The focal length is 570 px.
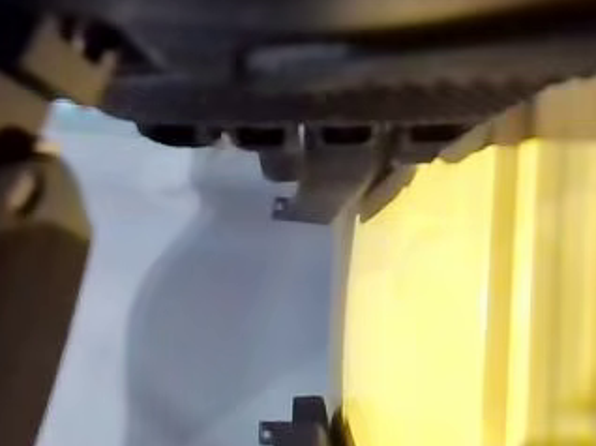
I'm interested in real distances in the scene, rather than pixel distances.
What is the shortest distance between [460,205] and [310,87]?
78 mm

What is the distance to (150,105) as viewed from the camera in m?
0.068

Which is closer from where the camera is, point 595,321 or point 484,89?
point 484,89

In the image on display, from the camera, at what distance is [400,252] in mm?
200

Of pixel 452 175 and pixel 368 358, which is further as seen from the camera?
pixel 368 358

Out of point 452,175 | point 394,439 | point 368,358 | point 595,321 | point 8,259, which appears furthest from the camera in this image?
point 368,358

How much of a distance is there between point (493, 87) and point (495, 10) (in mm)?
12

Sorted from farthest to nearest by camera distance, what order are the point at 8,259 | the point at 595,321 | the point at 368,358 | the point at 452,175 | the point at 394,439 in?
the point at 368,358 → the point at 394,439 → the point at 452,175 → the point at 595,321 → the point at 8,259

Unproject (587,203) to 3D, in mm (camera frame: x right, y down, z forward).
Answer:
(51, -3, 106)

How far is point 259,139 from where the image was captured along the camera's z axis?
0.099m

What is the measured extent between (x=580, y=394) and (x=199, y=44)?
91 millimetres

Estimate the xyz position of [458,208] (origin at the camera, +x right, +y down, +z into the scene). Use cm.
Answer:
(3.6, -0.3, 13.4)

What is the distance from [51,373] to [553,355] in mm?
85

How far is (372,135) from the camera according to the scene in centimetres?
9.1

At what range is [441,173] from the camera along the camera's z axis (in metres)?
0.151

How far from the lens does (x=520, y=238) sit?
10.9 centimetres

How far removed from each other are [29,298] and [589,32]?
6.1 centimetres

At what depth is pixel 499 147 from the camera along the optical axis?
4.48 inches

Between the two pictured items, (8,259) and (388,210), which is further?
(388,210)

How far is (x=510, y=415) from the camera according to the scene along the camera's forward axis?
10.8 cm

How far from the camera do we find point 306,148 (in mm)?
104

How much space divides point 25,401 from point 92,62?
1.56 inches

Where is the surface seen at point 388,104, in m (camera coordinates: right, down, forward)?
(0.010, -0.013, 0.067)
